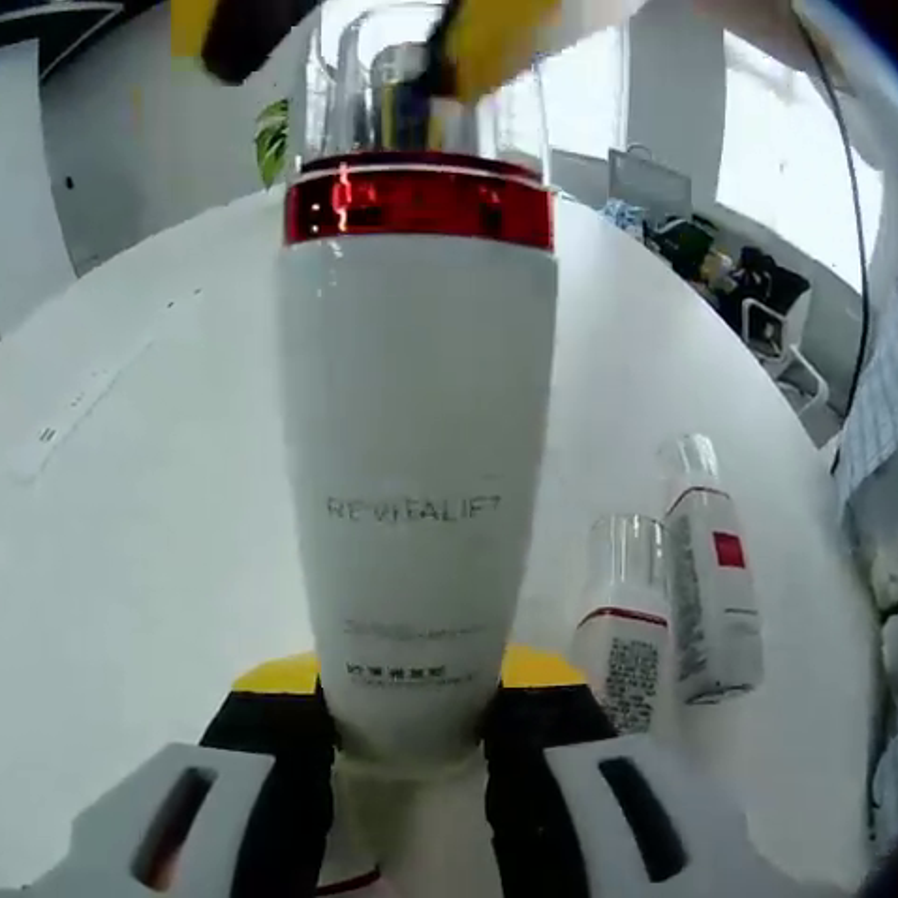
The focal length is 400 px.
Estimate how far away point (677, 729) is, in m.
0.095
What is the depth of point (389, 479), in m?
0.051
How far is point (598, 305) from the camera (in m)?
0.322
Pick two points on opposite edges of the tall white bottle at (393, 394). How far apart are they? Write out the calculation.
Real span ≈ 3.7 cm
Endpoints: (284, 394), (547, 394)
Apparent span = 547 − 284 = 263 px
